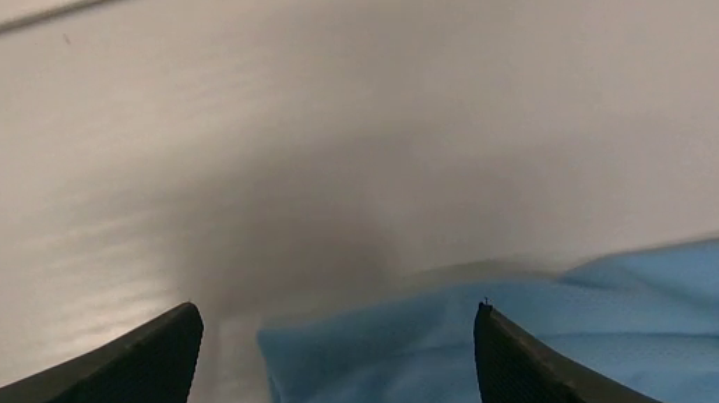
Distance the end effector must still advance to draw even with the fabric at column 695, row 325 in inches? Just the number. 0.7
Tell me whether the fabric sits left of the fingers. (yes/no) No
